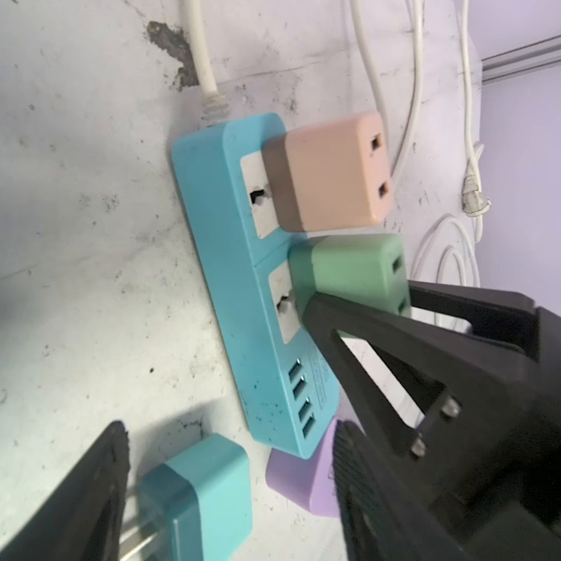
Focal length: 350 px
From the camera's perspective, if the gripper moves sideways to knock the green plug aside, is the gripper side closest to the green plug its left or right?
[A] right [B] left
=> [A]
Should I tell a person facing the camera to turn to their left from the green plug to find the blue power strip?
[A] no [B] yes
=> [A]
